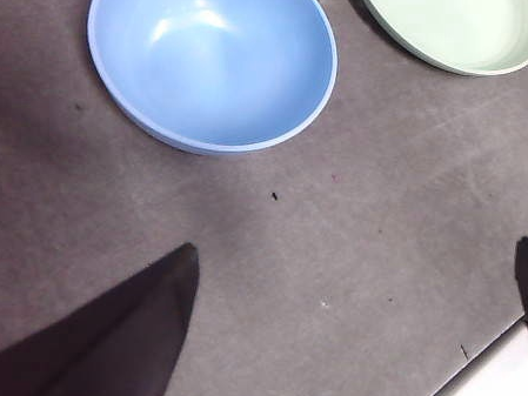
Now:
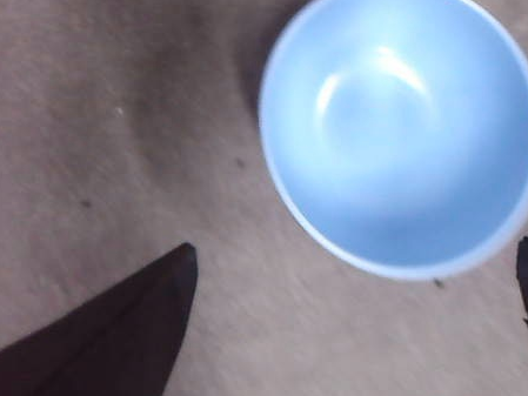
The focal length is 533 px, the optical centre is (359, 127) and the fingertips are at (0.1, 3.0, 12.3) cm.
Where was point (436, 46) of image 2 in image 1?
out of view
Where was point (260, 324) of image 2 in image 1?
[105, 240]
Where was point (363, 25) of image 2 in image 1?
out of view
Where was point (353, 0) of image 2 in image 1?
out of view
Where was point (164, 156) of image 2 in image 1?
[2, 103]
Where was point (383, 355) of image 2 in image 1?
[231, 258]
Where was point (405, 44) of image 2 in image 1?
out of view
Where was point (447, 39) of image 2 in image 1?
out of view
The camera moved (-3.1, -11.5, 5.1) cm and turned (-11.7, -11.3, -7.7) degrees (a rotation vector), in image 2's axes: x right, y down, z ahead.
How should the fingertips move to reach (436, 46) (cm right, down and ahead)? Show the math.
In image 1: out of view, so can't triangulate
Depth by eye ~ 28.5 cm
Right of the camera = (x - centre x) * depth / focal length = (436 - 359) * 28.5 / 533 = 4.1 cm
Down from the camera = (y - centre y) * depth / focal length = (46 - 127) * 28.5 / 533 = -4.3 cm
From the fingertips = (right, down, depth) - fingertips = (4.1, -4.3, 28.5) - (0.1, 3.0, 12.3) = (4.0, -7.3, 16.2) cm
Between the fingers? no
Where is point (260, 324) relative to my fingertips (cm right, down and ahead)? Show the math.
In image 1: (105, 240)
Lens distortion: small
With the camera's turn undone = (105, 240) rotated by (11.7, 11.3, 7.7) degrees = (223, 100)
Parallax in y = 100 - 324 = -224 px
Pixels from centre = 100 - 127 = -27 px
Depth = (focal length * move down - pixels from centre * move ahead) / parallax = (533 * (-11.5) - (-27) * 5.1) / (-224) = (-6129.5 - (-137.7)) / (-224) = -5991.8 / (-224) = 26.7 cm
Right of the camera = (x - centre x) * depth / focal length = (260 - 359) * 26.7 / 533 = -5.0 cm
Down from the camera = (y - centre y) * depth / focal length = (324 - 127) * 26.7 / 533 = 9.9 cm
From the fingertips = (right, down, depth) - fingertips = (-5.0, 9.9, 26.7) - (0.1, 3.0, 12.3) = (-5.1, 6.9, 14.4) cm
Between the fingers? no
